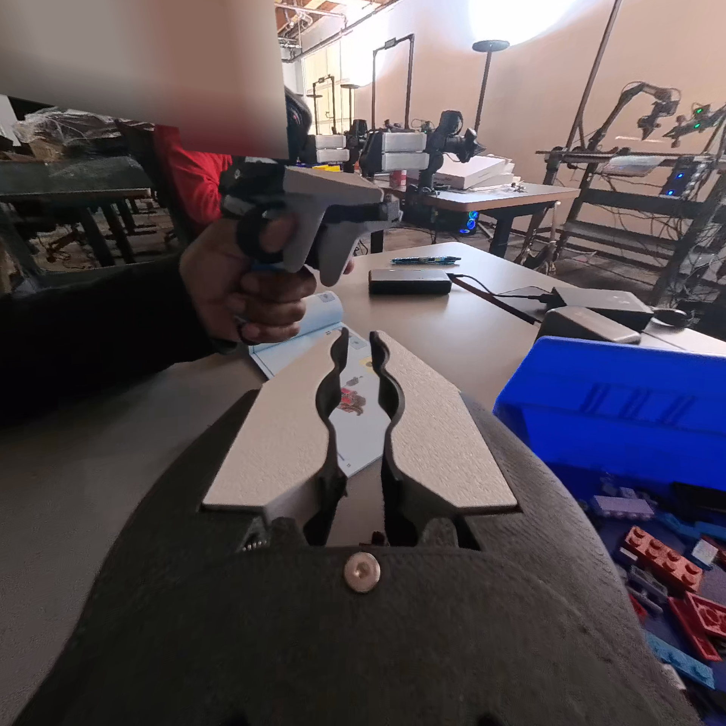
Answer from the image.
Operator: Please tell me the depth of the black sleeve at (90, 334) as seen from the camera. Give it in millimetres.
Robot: ~249 millimetres.
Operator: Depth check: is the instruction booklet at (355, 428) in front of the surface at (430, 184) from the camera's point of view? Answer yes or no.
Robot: Yes.
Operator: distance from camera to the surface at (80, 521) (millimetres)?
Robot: ~198 millimetres.
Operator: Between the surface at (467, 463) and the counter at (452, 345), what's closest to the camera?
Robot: The surface at (467, 463).
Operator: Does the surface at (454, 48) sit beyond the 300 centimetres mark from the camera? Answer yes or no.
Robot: Yes.
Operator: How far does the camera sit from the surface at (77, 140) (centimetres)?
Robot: ~112.7 centimetres.
